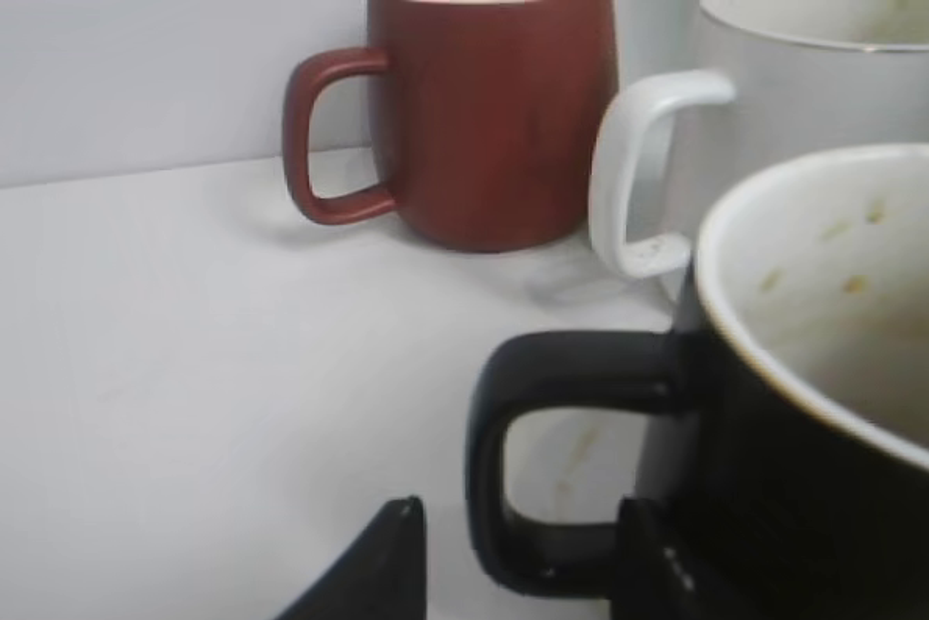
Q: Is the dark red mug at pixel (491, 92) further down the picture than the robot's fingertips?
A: No.
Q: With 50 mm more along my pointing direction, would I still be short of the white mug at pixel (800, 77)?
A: Yes
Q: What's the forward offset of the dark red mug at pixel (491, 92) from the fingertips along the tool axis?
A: It's 5.7 in.
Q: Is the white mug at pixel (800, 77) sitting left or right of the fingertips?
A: My answer: right.
